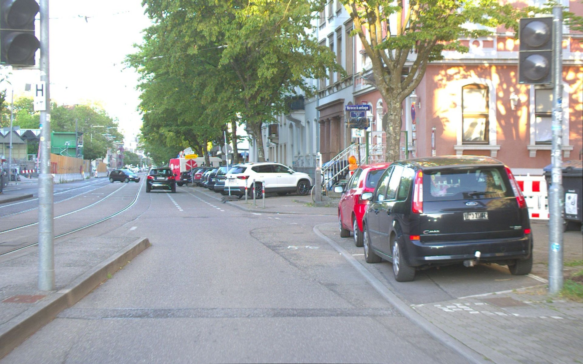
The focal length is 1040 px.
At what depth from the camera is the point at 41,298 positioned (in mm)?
10563

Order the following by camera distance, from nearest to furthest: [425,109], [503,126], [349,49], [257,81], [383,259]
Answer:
[383,259] < [425,109] < [503,126] < [257,81] < [349,49]

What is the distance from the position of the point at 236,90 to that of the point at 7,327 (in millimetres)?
40127

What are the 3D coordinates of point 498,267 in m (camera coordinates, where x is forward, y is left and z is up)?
(13.36, -2.68, -1.14)

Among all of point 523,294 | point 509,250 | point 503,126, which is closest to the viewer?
point 523,294

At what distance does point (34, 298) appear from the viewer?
34.5 feet

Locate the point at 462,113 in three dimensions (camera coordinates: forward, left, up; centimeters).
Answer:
(3480, -577, 215)

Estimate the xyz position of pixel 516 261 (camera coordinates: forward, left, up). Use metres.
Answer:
(13.09, -2.86, -1.04)

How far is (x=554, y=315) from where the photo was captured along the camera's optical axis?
34.1 ft

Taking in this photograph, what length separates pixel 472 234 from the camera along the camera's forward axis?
12708 millimetres

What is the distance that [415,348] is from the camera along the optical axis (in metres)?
8.87

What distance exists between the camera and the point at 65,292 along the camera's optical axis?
10960 mm

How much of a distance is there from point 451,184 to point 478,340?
4.16m

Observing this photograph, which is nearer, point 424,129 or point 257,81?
point 424,129

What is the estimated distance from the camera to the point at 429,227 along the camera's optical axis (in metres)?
12.8

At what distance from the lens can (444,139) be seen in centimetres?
2948

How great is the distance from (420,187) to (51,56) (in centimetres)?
477

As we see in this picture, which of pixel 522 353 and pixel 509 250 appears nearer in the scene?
pixel 522 353

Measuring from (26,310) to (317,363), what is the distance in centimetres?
314

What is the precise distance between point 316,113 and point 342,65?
1862cm

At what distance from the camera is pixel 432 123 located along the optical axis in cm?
3494

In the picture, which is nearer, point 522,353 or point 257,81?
point 522,353

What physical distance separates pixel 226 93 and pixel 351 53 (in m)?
7.26
